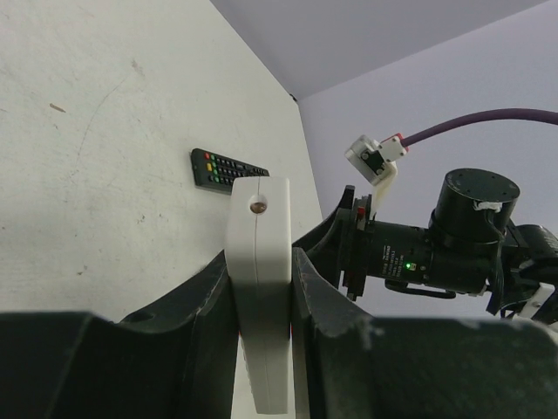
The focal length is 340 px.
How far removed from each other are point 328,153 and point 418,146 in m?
0.234

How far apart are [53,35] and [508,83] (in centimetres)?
90.7

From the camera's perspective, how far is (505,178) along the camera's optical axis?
0.289 m

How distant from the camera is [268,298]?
107mm

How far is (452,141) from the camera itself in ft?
2.720

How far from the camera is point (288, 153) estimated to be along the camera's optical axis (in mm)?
779

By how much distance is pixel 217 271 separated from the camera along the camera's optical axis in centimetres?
10.3

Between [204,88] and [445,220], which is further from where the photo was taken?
[204,88]

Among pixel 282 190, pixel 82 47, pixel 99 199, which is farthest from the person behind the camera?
pixel 82 47

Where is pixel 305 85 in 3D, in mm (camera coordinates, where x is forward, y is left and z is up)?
(958, -79, 359)

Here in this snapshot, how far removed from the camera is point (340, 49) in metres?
0.841

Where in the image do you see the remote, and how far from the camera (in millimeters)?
[259, 263], 94 millimeters

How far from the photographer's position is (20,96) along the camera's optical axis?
0.798 feet

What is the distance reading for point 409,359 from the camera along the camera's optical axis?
0.032 metres

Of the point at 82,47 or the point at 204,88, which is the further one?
the point at 204,88

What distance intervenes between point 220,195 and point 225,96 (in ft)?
0.630

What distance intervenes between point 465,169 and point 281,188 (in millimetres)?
252

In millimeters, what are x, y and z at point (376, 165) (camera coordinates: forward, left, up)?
(301, -87, 42)
